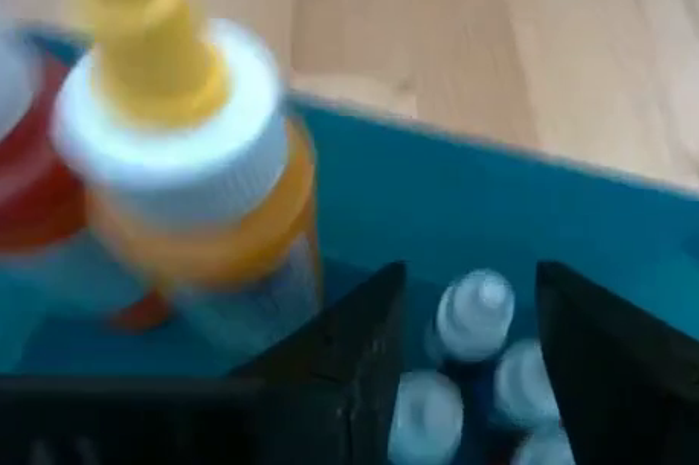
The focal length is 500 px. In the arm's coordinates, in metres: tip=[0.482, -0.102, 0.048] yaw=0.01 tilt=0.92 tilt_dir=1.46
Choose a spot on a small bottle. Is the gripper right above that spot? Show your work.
Small bottle: at (428, 416)
Where the gripper would land: (454, 300)
Offset right in the image ≈ -0.006 m
Offset up in the image ≈ -0.025 m
Image right, in the arm's axes = (cos(yaw), sin(yaw)) = (cos(0.01), sin(0.01)) = (1.000, 0.010)
Image up, in the arm's axes = (-sin(yaw), cos(yaw)) = (-0.010, 1.000)
Move = offset right × image right + offset up × image up = -0.006 × (1.000, 0.010) + (-0.025) × (-0.010, 1.000) = (-0.006, -0.025) m
Goal = tip + move = (0.482, -0.102) + (-0.006, -0.025) = (0.476, -0.127) m
Length of the move = √((-0.006)² + (-0.025)²) = 0.026 m
Lined up (within 0.02 m)? 0.026 ≥ 0.02, so no
